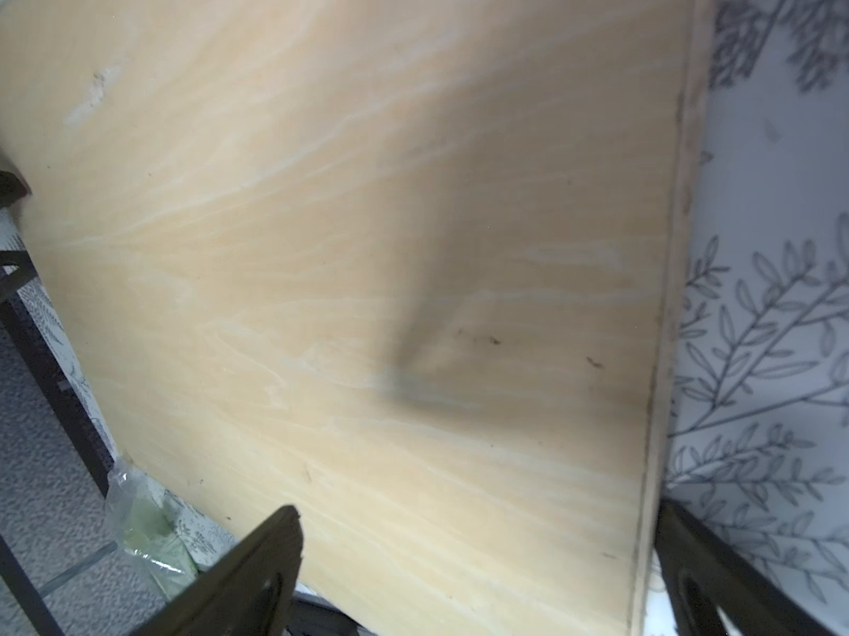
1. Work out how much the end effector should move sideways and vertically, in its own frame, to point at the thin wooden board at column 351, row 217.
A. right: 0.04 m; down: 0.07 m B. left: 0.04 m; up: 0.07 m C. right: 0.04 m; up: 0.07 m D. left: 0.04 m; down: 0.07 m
B. left: 0.04 m; up: 0.07 m
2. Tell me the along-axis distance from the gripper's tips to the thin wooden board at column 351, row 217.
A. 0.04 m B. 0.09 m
A. 0.04 m
